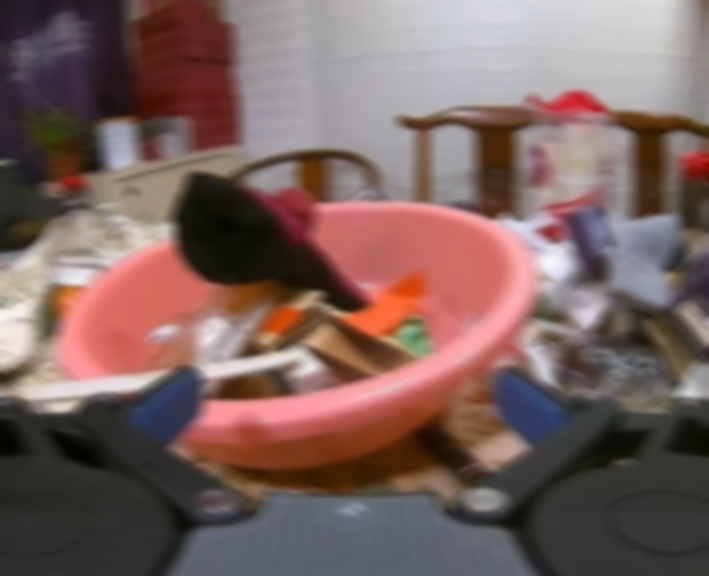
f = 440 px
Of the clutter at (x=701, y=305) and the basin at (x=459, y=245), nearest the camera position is the clutter.
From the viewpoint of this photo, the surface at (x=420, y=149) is 1104 millimeters away.
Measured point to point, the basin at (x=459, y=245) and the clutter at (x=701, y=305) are 213 millimeters apart.
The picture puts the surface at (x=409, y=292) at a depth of 364 millimeters.
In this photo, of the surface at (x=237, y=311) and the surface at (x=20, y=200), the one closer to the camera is the surface at (x=237, y=311).
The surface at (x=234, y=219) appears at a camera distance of 266 millimeters.
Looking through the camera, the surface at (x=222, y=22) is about 1494 millimeters away.
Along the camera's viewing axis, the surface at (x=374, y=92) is 1446 millimeters out.
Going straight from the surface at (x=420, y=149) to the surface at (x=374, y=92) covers 475 millimeters.
